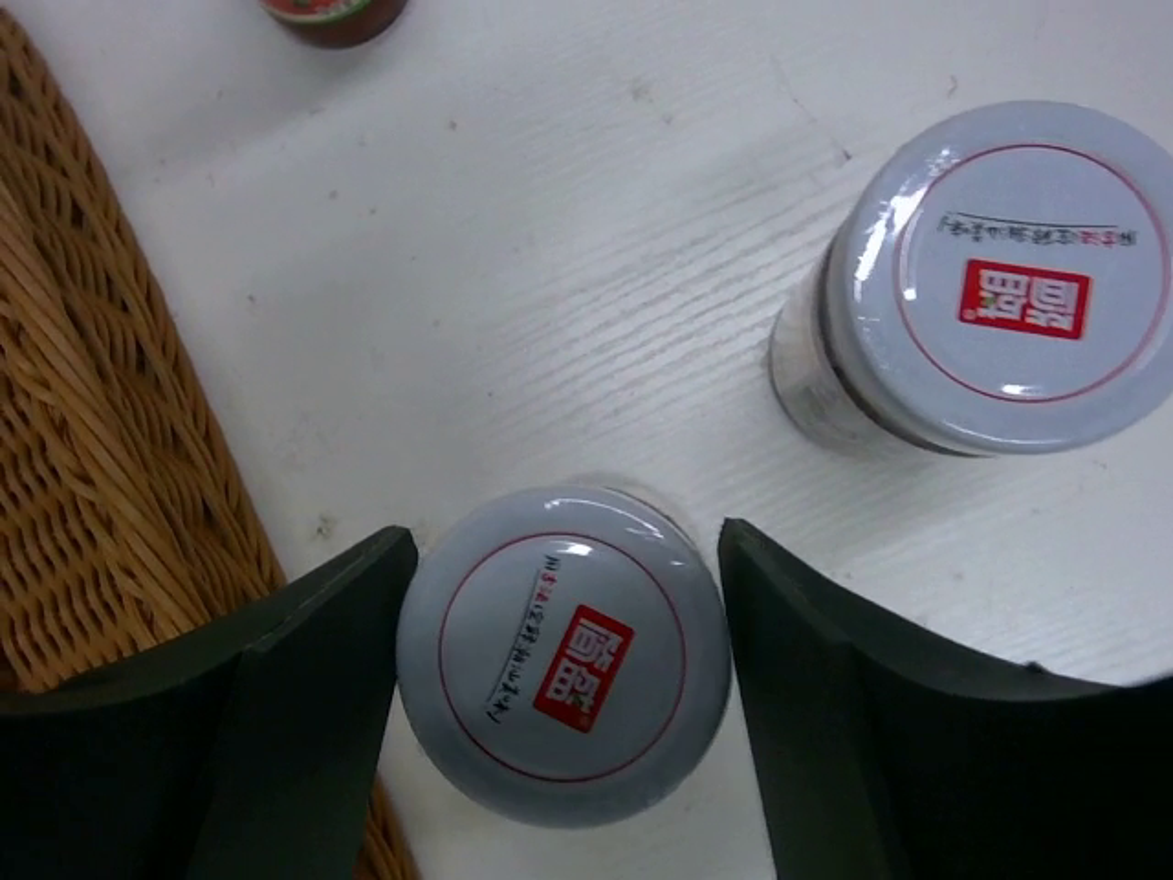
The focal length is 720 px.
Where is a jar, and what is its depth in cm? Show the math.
Location: (983, 310)
Opposite edges: (971, 110), (971, 455)
Span in pixels = 455 - 110 = 345 px
Physical span ~ 5.9 cm
Depth = focal length * physical span / span in pixels = 720 * 5.9 / 345 = 12.3 cm
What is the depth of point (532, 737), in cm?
11.9
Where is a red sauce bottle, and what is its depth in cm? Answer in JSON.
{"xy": [343, 32], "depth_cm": 22.8}
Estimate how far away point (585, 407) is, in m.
0.224
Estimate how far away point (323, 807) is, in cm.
9.8
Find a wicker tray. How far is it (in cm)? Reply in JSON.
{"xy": [132, 536], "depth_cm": 17.2}
